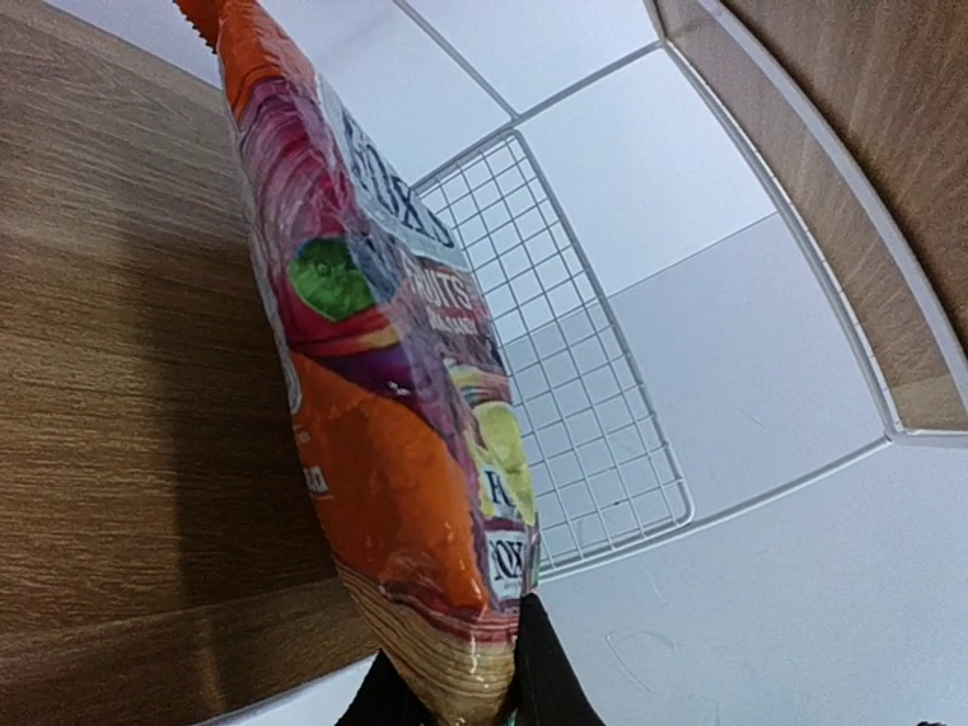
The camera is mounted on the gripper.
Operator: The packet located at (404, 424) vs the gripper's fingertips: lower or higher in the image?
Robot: higher
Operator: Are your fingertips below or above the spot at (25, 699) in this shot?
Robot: above
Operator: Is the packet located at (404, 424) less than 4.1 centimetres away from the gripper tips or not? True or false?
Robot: false
